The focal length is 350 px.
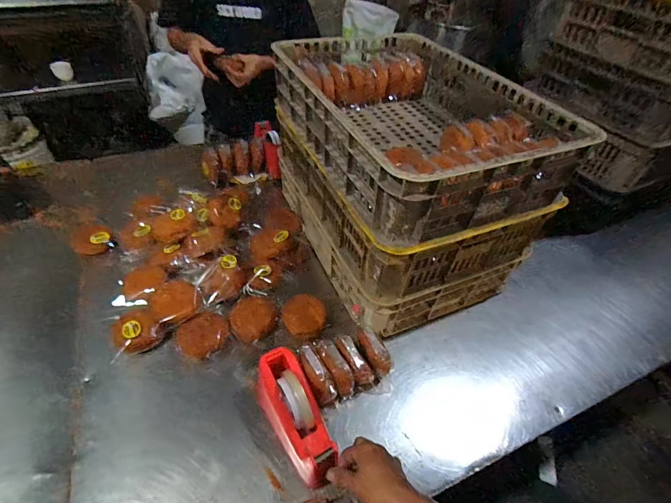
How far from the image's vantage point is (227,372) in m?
0.659

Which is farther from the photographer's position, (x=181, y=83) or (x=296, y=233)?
(x=181, y=83)

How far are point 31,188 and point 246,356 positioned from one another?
78.5 centimetres

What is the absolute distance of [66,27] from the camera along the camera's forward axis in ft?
6.318

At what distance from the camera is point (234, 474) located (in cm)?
55.4

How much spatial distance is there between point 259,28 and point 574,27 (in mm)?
930

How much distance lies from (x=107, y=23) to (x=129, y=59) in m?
0.194

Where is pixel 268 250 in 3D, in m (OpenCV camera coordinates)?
(-0.159, -0.002, 0.830)

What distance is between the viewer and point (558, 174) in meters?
0.594

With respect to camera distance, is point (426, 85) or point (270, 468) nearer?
point (270, 468)

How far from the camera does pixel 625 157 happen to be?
2.775ft

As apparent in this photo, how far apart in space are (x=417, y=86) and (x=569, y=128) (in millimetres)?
408

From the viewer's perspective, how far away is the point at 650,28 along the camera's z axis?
75.3 cm

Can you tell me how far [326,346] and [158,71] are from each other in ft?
7.301

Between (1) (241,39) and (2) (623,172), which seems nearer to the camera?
(2) (623,172)

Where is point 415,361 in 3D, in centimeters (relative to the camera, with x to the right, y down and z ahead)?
(16.3, 22.4, 71.2)

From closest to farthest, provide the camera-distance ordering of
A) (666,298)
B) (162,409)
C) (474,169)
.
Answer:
(474,169) → (162,409) → (666,298)

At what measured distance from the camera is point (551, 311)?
2.689ft

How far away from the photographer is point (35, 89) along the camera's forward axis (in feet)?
6.375

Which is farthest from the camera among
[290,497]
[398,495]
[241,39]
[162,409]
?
[241,39]

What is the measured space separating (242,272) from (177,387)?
259mm

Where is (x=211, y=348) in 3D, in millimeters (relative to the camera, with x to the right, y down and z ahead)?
(-241, 189, 675)

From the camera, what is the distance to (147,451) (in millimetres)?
573
